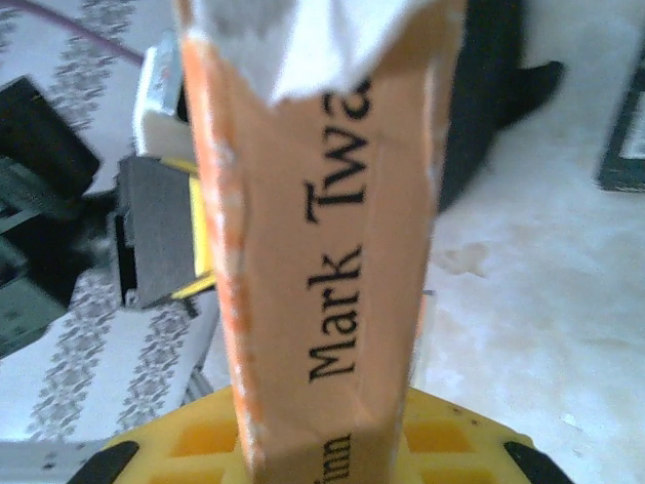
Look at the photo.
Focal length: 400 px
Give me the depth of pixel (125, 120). 69.3 cm from the camera.
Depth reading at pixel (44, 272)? 24.3 cm.
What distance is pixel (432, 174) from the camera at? Pixel (432, 174) sits about 4.5 cm away.
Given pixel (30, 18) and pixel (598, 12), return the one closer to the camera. Should be pixel (598, 12).
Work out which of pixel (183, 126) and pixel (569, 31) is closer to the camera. Going with pixel (183, 126).
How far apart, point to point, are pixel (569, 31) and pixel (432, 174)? Straight line: 34.0 cm.
